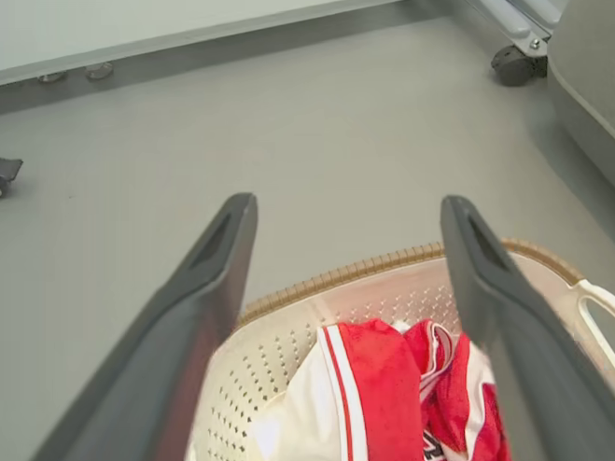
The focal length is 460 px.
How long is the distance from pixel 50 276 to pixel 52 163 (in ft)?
0.532

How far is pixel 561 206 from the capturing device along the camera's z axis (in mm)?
530

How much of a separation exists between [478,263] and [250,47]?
693 millimetres

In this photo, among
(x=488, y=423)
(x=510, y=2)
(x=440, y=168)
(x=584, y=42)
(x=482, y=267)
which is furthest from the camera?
(x=510, y=2)

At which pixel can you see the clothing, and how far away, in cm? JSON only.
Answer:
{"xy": [383, 424], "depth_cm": 32.6}

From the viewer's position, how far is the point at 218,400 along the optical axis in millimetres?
332

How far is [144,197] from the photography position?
1.819 feet

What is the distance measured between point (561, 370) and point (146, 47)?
64.9cm

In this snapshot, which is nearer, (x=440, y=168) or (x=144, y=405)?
(x=144, y=405)

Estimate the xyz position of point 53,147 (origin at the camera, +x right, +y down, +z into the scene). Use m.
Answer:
(-0.328, -0.108, 0.600)

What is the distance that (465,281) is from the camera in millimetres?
90

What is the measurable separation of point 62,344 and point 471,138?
52.7 centimetres

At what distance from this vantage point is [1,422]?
0.430 meters

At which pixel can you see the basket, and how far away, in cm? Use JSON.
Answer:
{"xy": [345, 272], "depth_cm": 32.5}

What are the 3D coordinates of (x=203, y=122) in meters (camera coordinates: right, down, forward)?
(-0.139, -0.146, 0.616)

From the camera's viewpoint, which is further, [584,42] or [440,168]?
[440,168]

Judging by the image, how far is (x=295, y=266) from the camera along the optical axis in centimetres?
50.2

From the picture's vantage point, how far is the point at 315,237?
51.9cm

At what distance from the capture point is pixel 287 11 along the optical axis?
2.065ft
